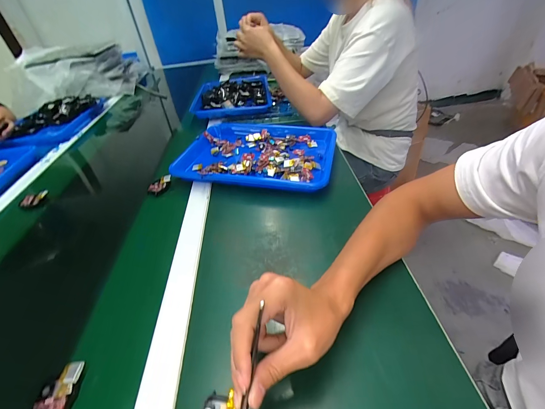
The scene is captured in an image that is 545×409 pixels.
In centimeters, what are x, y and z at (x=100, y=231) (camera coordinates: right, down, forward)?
(-140.8, 21.8, 226.6)

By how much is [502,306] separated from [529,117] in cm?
129.0

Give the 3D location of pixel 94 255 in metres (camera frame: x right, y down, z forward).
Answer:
(-1.414, 0.405, 2.198)

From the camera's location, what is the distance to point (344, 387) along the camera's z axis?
28.0 cm

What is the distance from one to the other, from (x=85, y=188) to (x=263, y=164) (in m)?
2.104

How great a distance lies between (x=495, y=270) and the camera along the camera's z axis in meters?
1.155

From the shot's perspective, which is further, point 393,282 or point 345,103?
point 345,103

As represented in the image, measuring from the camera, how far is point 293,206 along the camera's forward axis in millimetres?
519

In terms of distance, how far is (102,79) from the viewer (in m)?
1.103

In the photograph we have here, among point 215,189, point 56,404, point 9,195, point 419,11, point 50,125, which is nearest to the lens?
point 56,404

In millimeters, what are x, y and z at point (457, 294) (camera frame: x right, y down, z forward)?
(719, 349, 1072)

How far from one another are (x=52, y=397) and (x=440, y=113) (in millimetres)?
2688

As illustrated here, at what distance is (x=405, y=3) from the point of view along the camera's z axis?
71.3cm

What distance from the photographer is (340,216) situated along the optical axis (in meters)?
0.486

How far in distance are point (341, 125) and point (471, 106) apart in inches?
75.10

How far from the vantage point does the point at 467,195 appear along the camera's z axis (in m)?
0.317

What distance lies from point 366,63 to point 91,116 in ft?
2.985

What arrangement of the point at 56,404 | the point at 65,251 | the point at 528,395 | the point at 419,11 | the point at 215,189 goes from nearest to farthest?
the point at 56,404 → the point at 528,395 → the point at 215,189 → the point at 419,11 → the point at 65,251

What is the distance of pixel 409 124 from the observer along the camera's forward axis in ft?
2.848

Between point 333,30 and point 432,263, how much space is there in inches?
39.07

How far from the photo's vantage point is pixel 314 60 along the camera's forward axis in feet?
3.230

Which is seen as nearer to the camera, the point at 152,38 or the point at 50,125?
the point at 50,125

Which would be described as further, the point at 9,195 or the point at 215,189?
the point at 9,195
